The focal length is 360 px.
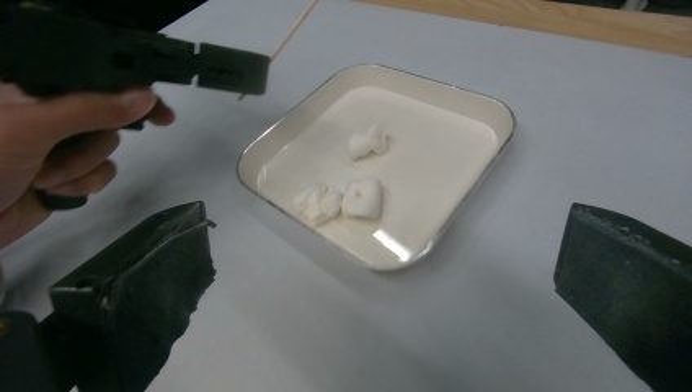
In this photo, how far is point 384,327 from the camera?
18.0cm

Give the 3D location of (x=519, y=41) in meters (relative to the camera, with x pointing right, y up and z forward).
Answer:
(0.152, 0.135, 0.306)

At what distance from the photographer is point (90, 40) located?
0.16 m

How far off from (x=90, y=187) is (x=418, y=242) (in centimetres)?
19.3

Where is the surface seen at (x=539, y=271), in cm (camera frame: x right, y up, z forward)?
(10.1, -3.9, 18.2)

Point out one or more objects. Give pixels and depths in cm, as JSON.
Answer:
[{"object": "stick", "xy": [292, 31], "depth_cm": 39.3}, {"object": "white tray", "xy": [490, 111], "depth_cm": 24.2}]

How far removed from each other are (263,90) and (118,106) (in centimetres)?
7.5

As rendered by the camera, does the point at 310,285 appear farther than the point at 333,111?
No

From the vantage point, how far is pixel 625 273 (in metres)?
0.07

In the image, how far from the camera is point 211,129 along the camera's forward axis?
0.31 metres

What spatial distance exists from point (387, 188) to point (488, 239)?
0.07m

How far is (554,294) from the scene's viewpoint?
17.4 centimetres

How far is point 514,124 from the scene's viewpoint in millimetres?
221

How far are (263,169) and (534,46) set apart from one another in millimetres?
247

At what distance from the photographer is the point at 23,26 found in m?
0.15

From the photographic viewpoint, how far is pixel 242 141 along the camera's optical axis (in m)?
0.29

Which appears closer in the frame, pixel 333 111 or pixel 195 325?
pixel 195 325

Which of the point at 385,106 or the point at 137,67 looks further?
the point at 385,106
